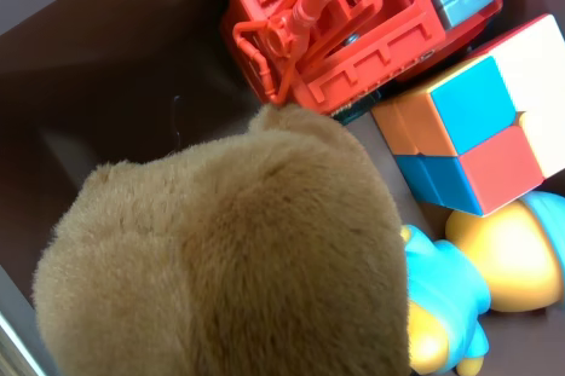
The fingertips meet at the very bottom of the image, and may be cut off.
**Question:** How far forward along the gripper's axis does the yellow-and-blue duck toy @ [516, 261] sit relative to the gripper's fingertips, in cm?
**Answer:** 6 cm more.

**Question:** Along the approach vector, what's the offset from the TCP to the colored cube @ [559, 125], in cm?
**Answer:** It's 6 cm.

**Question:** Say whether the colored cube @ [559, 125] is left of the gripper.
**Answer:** No

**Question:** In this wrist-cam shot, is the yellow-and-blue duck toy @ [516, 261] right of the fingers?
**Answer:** Yes

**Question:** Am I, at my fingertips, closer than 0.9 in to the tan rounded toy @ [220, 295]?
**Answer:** No

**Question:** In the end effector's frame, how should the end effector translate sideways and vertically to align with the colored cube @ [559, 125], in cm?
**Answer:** Shift 11 cm to the right and 4 cm up.

